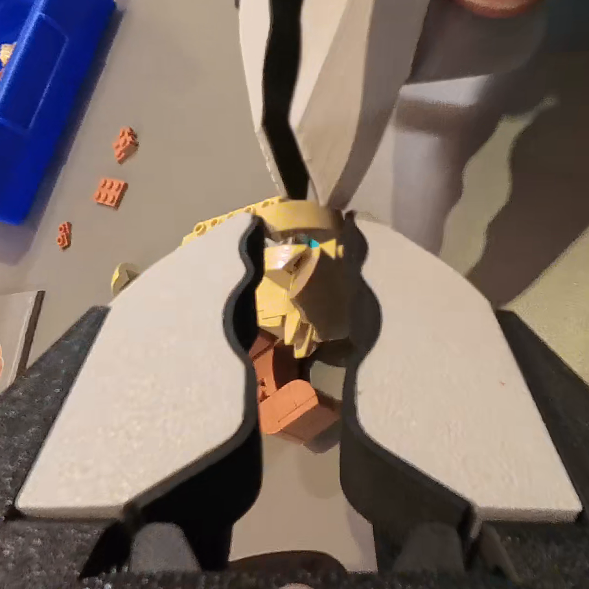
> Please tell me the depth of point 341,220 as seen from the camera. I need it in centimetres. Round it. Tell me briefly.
Point 341,220 lies at roughly 13 centimetres from the camera.
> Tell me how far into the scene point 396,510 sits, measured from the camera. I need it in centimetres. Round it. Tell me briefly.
In camera coordinates, point 396,510 has a depth of 7 centimetres.
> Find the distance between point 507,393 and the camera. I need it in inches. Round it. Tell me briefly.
Along the camera's viewing axis, point 507,393 is 3 inches out.
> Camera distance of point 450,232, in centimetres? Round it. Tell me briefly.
The camera sees point 450,232 at a depth of 18 centimetres.
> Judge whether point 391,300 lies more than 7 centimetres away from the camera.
Yes.
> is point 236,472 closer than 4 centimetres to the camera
No.
